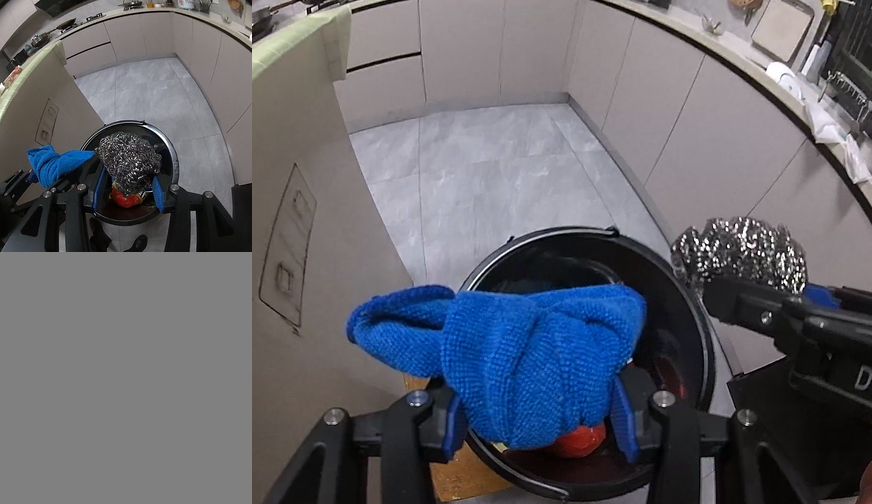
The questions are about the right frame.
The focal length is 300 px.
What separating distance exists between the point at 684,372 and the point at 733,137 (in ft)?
2.604

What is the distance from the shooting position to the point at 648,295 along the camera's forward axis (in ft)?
0.991

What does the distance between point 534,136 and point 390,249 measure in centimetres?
105.5

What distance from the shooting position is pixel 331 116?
0.339m

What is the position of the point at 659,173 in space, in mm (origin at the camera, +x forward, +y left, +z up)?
(1147, -407, 329)

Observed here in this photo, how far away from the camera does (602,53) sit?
1.215m

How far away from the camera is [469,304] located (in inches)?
3.39

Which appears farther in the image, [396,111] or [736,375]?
[396,111]

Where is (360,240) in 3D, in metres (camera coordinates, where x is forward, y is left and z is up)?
(0.463, 0.381, 0.027)

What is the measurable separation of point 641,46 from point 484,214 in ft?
3.177

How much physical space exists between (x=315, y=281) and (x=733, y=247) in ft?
1.338

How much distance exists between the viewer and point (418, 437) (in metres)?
0.056

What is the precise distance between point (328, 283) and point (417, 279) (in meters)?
0.655

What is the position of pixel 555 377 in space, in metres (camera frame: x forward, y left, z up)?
(0.077, 0.002, -0.036)

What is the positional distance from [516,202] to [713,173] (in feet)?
2.542

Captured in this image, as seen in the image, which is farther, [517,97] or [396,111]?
[517,97]

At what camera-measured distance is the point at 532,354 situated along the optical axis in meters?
0.081

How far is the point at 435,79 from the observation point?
4.273ft

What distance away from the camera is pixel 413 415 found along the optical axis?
6.1 cm

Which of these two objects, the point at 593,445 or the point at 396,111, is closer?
the point at 593,445

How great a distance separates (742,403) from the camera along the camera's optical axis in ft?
2.672

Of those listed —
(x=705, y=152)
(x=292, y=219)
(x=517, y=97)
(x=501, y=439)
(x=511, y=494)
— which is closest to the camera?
(x=501, y=439)

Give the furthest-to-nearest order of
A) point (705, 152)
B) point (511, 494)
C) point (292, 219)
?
point (705, 152)
point (511, 494)
point (292, 219)
